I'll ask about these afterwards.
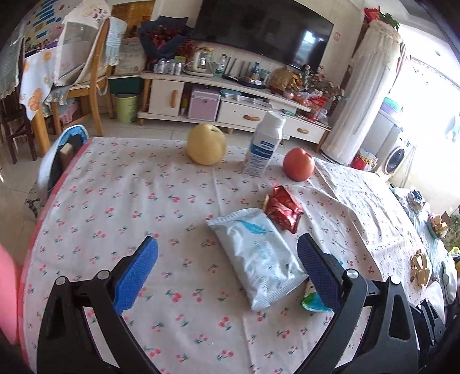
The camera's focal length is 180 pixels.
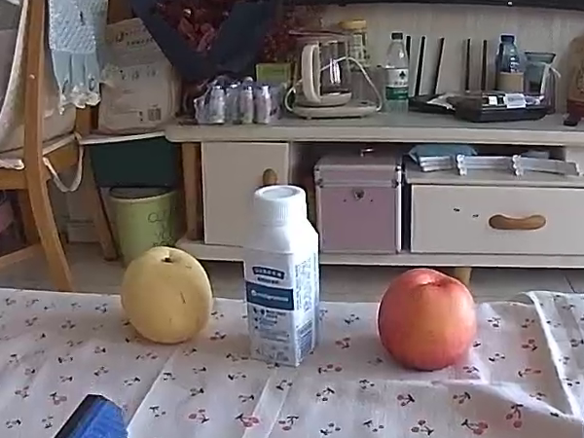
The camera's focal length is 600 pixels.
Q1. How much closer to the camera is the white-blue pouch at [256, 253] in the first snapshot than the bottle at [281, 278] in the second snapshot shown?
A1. 22.9 centimetres

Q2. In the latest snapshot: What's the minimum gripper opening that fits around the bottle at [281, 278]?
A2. 5.8 centimetres

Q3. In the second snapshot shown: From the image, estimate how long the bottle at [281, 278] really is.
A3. 14.0 centimetres

